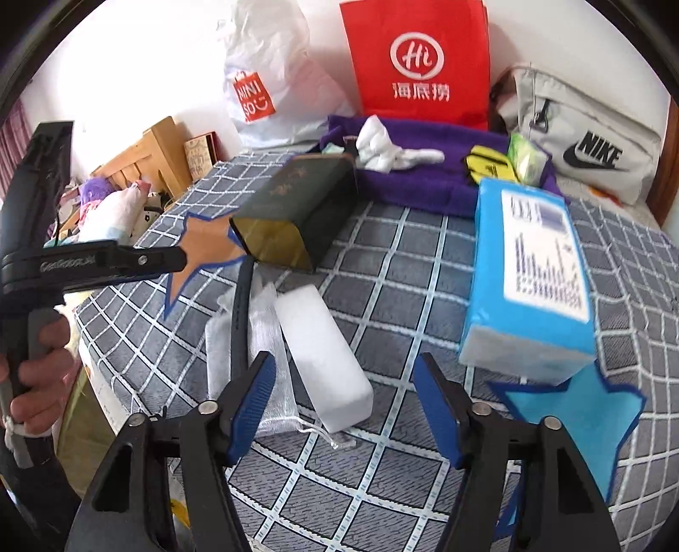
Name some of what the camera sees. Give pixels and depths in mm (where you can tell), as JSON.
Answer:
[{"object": "red bag", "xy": [420, 64]}, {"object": "white sock", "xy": [386, 149], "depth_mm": 291}, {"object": "green pack", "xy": [526, 157], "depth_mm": 232}, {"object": "yellow pouch", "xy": [488, 166], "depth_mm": 266}, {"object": "blue pack", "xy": [531, 276], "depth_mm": 129}, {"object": "purple towel", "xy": [425, 178], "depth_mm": 240}]

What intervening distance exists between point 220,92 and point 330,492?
88.9 cm

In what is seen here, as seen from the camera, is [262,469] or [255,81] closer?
[262,469]

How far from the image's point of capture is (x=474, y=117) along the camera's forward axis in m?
0.32

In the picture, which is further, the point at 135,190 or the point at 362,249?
the point at 135,190

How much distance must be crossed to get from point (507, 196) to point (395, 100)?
1.019 feet

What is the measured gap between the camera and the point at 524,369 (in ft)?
0.44

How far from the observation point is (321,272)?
0.23m

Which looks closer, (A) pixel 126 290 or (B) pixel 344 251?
(B) pixel 344 251

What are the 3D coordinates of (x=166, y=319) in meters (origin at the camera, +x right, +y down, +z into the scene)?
(-0.189, 0.032, 0.230)

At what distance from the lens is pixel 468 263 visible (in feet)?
0.70

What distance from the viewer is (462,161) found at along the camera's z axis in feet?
0.92

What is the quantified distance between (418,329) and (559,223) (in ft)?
0.48

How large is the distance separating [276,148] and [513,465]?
56.7 cm

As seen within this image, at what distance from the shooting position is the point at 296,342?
0.14m

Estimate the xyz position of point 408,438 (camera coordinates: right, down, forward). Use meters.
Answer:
(0.039, 0.092, 0.139)

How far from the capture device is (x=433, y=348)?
0.17 m

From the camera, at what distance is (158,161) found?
69.8 cm
